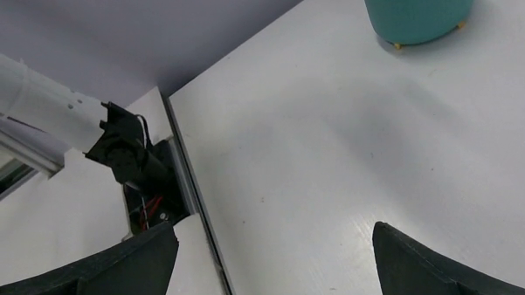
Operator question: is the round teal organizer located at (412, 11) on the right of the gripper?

yes

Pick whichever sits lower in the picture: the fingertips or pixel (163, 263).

pixel (163, 263)

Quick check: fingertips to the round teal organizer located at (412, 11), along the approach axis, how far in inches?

around 15.1 inches

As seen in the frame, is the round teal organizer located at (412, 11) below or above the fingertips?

above

